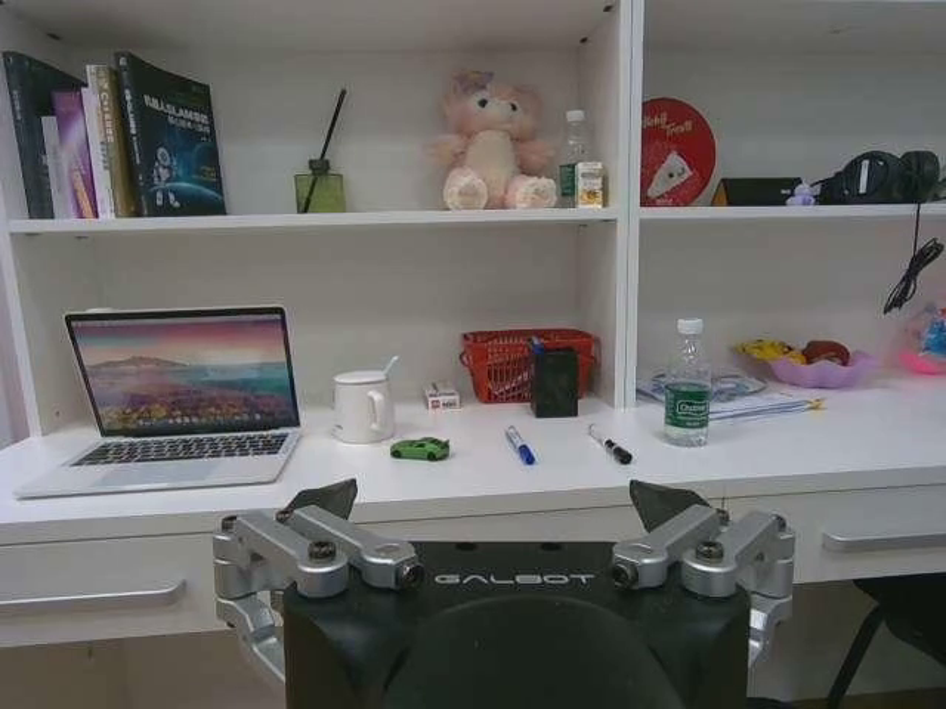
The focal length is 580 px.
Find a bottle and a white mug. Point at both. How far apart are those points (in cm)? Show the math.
Bottle: at (688, 387), depth ≈ 78.2 cm
White mug: at (362, 392), depth ≈ 84.1 cm
Offset in the image plane ≈ 45.1 cm
Depth offset = 84.1 - 78.2 = 5.9 cm
Total distance = √(offset in the image plane² + depth offset²) = √(45.1² + 5.9²) = 45.5 cm
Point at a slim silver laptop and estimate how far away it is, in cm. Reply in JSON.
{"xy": [188, 387], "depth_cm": 85.1}
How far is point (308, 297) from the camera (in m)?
1.162
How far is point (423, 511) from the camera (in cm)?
65.7
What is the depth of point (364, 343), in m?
1.188
